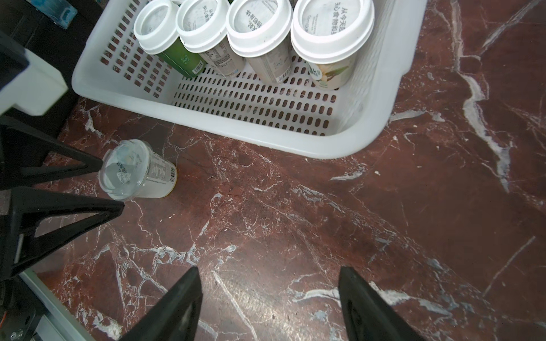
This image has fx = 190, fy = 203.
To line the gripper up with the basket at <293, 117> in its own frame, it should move 2.9 centimetres right and 3.2 centimetres up.
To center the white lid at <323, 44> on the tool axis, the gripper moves 4.5 centimetres right and 10.2 centimetres up.
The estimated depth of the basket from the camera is 24.2 centimetres.
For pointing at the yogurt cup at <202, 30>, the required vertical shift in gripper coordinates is up.
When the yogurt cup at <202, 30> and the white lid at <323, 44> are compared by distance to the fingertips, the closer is the white lid.
